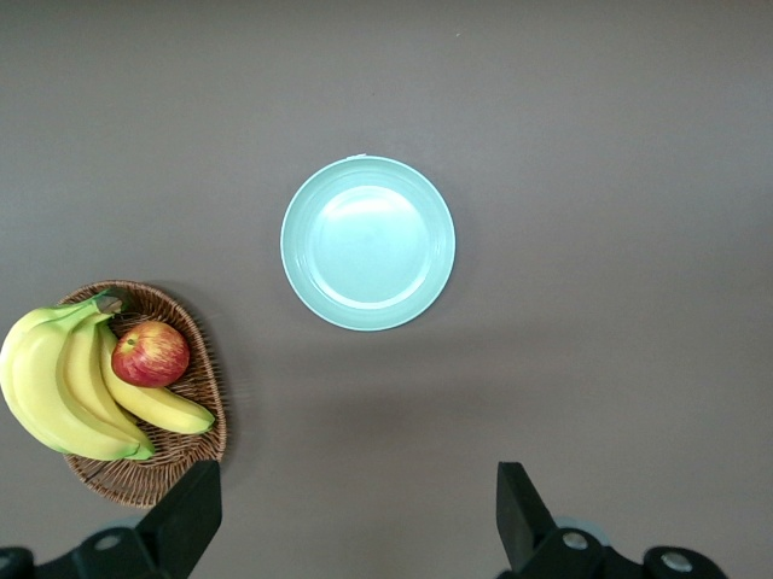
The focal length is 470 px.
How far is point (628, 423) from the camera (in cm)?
56.8
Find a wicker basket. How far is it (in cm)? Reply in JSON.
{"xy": [133, 483], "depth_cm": 57.7}
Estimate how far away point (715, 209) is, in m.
0.540
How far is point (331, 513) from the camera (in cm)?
58.9
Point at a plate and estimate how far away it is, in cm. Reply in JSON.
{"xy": [368, 241], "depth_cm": 54.7}
